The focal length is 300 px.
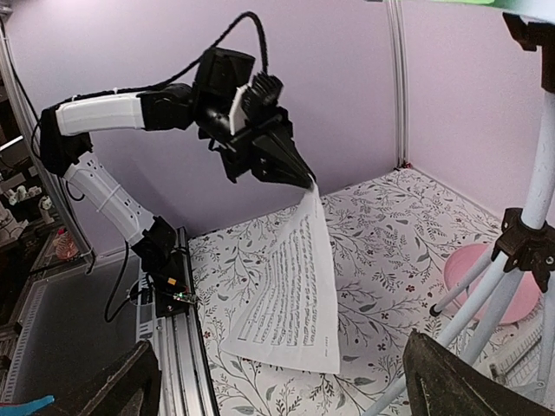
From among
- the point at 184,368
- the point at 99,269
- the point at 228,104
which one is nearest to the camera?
the point at 228,104

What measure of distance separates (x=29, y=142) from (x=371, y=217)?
873 mm

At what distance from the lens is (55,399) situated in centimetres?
36.3

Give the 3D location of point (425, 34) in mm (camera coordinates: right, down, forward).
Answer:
(395, -465, 638)

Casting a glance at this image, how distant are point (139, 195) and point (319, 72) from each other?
579mm

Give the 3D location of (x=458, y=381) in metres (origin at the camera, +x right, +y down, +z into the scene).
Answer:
(0.049, 0.048, 0.061)

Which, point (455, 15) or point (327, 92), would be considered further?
point (327, 92)

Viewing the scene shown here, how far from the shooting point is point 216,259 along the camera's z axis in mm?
664

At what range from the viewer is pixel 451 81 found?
2.047ft

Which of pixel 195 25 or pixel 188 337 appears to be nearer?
pixel 188 337

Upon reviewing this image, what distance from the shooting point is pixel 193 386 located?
1.297ft

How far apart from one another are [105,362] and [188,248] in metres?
0.35

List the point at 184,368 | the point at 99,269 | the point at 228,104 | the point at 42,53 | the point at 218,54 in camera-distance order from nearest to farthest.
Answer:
the point at 218,54 → the point at 228,104 → the point at 184,368 → the point at 42,53 → the point at 99,269

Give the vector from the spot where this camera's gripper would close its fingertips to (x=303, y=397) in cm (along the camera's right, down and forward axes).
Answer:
(3.4, 22.0, 26.9)

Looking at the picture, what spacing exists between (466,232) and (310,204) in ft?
1.56

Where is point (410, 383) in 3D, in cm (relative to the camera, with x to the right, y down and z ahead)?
(4.9, 6.6, 8.9)

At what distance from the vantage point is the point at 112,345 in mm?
478

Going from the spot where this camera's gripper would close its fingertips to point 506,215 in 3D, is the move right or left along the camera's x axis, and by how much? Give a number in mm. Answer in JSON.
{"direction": "right", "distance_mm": 179}

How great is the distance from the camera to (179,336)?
48.5 centimetres

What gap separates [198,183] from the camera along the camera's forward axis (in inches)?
30.19

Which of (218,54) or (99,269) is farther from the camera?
(99,269)

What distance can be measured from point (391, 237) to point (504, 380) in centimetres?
40.8

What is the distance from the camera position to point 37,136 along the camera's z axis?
1.791 ft

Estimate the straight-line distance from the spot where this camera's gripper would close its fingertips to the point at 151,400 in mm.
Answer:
52

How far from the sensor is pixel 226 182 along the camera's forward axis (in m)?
0.79

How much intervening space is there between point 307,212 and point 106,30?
2.029 feet

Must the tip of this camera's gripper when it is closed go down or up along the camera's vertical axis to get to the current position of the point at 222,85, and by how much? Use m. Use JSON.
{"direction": "up", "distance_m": 0.210}
